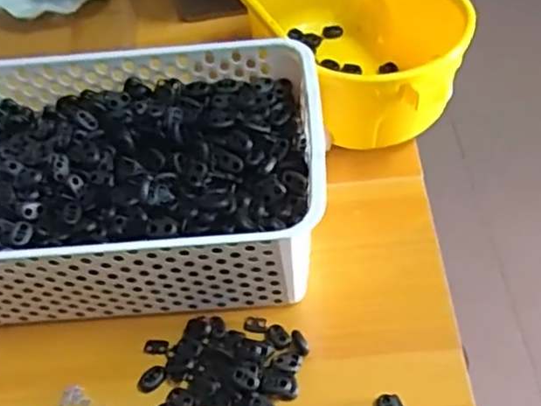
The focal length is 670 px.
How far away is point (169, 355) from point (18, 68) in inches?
10.84

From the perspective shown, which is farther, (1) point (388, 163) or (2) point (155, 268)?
(1) point (388, 163)

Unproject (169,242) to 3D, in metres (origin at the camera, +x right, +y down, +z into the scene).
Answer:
(-0.067, 0.027, 0.453)

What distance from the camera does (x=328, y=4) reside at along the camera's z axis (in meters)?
0.74

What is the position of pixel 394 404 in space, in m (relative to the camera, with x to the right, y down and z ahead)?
(0.089, 0.145, 0.466)

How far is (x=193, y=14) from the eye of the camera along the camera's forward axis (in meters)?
0.80

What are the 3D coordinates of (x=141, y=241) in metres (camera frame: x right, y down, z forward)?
(-0.086, 0.027, 0.454)

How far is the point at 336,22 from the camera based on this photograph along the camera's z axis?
0.75 meters

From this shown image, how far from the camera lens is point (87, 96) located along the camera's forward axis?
596 mm

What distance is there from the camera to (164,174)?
0.56 meters

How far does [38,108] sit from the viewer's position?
614 mm

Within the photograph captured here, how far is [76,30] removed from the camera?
0.81m

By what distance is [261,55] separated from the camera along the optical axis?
0.59 meters

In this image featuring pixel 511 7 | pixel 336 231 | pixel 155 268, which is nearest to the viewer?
pixel 155 268

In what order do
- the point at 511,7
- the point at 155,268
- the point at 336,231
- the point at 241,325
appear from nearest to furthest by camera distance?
1. the point at 155,268
2. the point at 241,325
3. the point at 336,231
4. the point at 511,7

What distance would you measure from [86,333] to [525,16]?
4.385 ft

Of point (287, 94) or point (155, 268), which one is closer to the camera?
point (155, 268)

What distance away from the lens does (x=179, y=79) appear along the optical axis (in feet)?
1.94

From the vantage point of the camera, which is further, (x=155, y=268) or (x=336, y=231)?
(x=336, y=231)

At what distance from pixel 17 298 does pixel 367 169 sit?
12.50 inches

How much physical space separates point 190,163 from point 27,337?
0.624 ft

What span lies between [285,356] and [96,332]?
0.15 m

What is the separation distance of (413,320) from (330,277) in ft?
0.26
